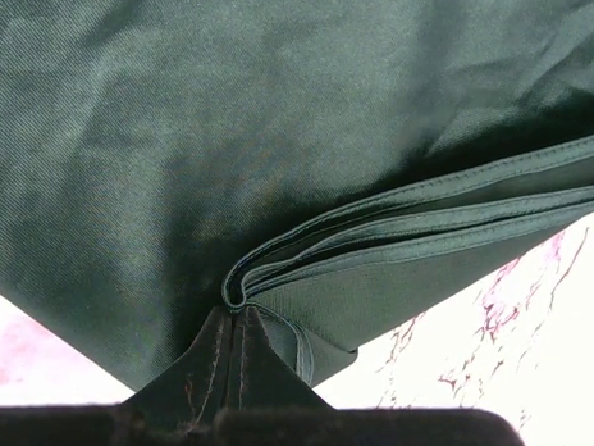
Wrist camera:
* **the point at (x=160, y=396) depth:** 0.080 m
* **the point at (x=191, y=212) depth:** 0.160 m
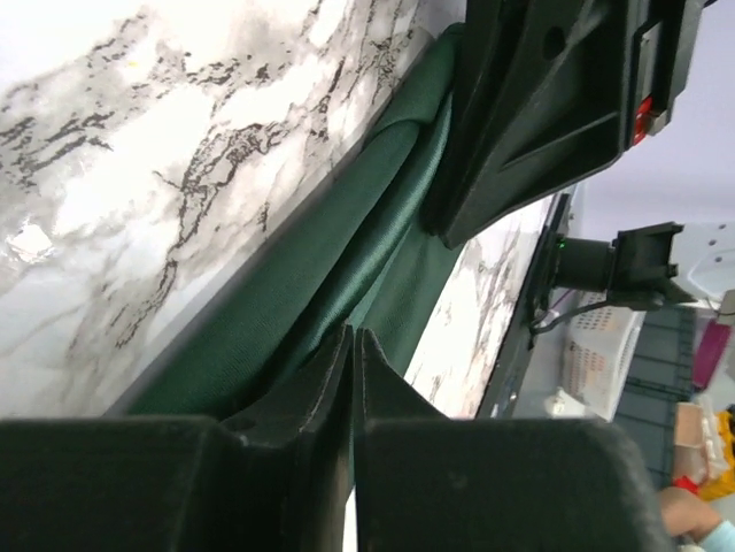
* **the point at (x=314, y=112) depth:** 0.132 m
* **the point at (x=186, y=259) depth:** 0.102 m
